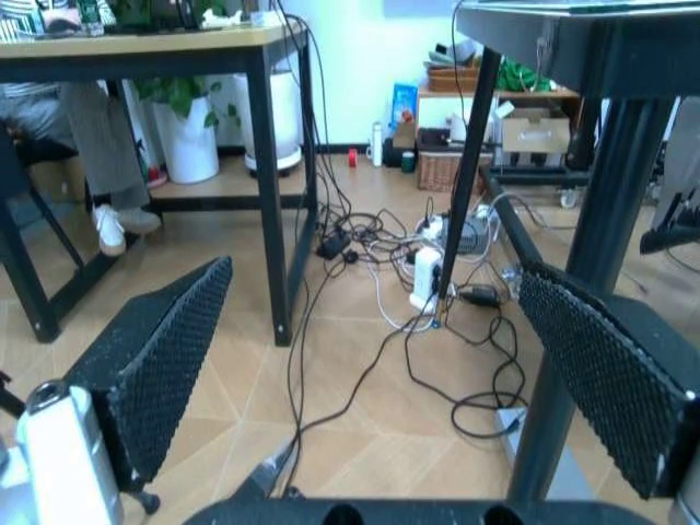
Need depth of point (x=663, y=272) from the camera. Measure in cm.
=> 145.9 cm
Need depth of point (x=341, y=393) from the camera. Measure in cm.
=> 105.2 cm
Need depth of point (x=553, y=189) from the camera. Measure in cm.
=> 209.8 cm
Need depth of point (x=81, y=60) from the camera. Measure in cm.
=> 90.5 cm
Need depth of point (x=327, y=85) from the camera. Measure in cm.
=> 252.7 cm
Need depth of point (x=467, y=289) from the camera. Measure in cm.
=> 139.5 cm
